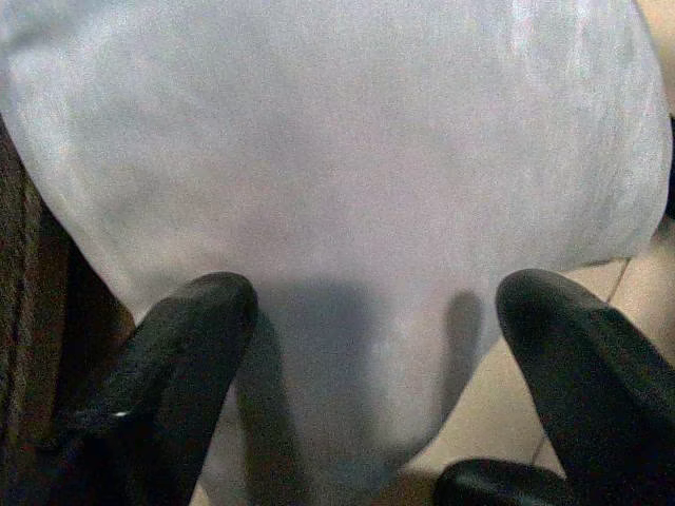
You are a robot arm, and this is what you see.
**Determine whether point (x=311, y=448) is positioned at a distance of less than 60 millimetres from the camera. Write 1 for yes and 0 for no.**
0

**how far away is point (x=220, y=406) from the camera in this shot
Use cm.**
9.1 centimetres.

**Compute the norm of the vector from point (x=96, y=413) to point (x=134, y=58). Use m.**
0.089 metres.

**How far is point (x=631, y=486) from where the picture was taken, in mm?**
63 millimetres.

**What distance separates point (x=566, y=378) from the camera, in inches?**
3.1 inches.

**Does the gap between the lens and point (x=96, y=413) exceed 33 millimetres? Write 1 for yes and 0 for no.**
1

